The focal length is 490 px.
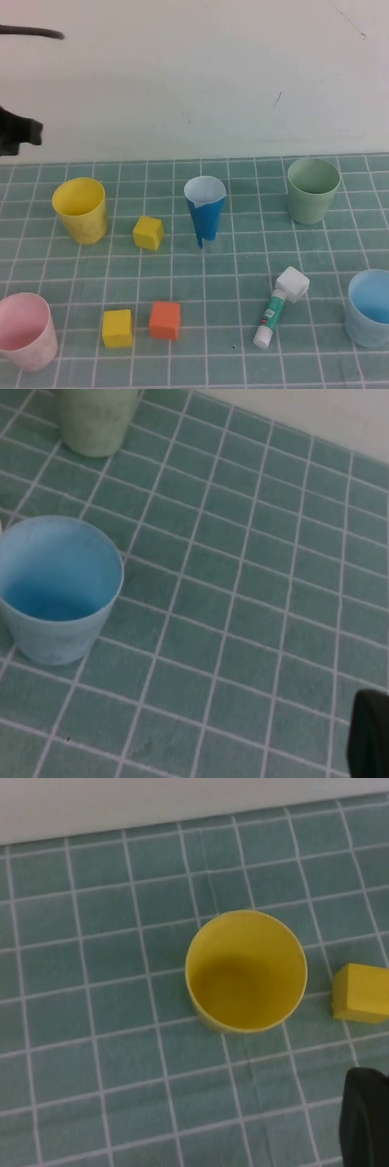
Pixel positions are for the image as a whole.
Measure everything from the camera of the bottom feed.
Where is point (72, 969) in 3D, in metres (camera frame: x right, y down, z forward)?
(-0.106, -0.003, 0.430)

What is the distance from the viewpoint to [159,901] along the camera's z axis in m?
0.457

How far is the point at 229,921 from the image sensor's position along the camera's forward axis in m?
0.359

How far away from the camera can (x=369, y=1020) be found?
1.344ft

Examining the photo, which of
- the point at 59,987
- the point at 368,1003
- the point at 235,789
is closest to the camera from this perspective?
the point at 368,1003

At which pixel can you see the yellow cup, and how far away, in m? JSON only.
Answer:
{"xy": [246, 972], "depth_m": 0.425}

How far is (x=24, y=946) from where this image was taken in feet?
1.428

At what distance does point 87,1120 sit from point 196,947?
15.9 cm

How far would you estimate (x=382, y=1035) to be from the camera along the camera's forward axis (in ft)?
1.384

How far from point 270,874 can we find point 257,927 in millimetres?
128

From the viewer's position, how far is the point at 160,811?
47.8cm

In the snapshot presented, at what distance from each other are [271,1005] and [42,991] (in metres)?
0.192

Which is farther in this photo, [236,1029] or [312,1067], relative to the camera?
[312,1067]

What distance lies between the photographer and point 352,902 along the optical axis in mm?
466

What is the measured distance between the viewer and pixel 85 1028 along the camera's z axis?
0.412 metres

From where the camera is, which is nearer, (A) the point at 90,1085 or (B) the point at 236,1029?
(B) the point at 236,1029

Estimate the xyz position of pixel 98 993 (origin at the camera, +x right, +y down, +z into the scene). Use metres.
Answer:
(-0.082, 0.018, 0.423)

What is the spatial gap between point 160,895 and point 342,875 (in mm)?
175
